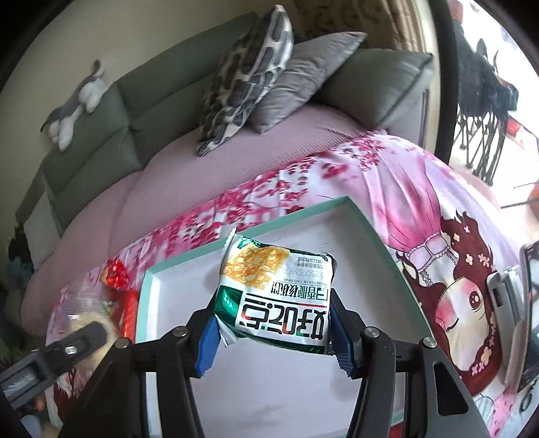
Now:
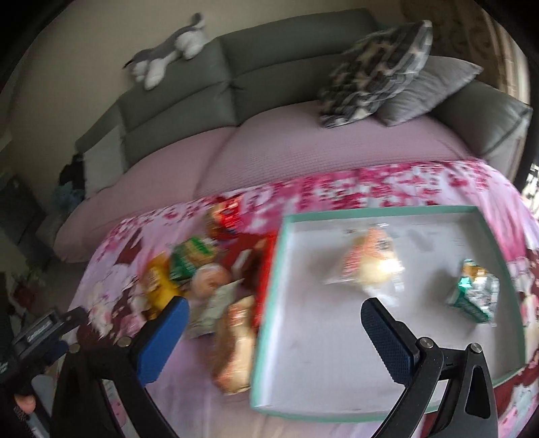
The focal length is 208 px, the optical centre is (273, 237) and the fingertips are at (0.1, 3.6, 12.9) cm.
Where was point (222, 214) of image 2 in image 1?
[109, 277]
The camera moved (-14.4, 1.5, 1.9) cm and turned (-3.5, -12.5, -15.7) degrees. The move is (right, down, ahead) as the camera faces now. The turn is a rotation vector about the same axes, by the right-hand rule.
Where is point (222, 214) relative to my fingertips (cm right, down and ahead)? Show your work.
In image 1: (109, 277)
Lens distortion: too large to triangulate
Depth by eye ≈ 30.2 cm
Right of the camera ≈ -7.7 cm
Down from the camera ≈ -3.4 cm
From the fingertips = (right, down, depth) - fingertips = (-7.7, -3.4, 30.2) - (0.1, 3.6, 12.9) = (-7.8, -7.0, 17.3) cm
Between the fingers? no
